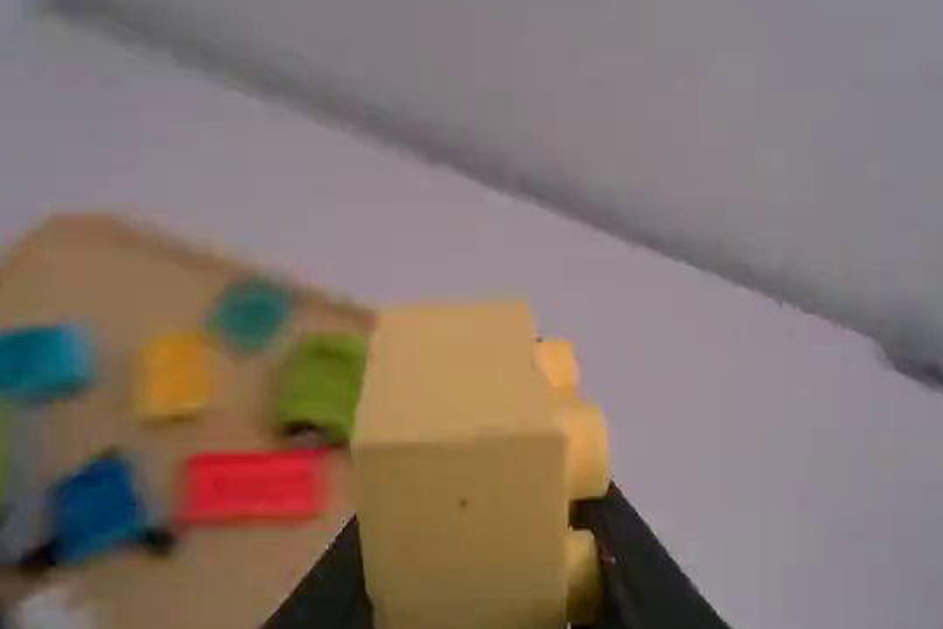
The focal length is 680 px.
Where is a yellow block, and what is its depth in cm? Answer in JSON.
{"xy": [461, 486], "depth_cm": 6.4}
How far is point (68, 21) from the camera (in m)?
0.495
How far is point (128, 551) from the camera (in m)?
0.298
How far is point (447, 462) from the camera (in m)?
0.063
